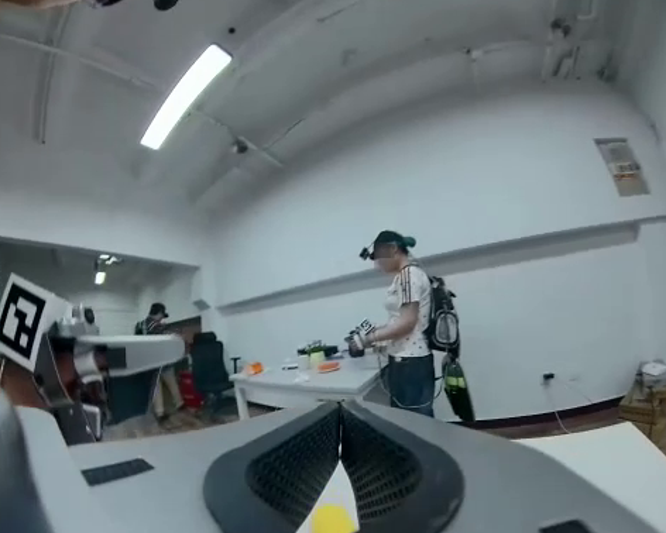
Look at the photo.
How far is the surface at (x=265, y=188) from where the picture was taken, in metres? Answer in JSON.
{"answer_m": 2.71}
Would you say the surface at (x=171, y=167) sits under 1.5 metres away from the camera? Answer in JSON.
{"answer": false}
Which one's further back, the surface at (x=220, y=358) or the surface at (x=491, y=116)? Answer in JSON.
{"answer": "surface at (x=220, y=358)"}
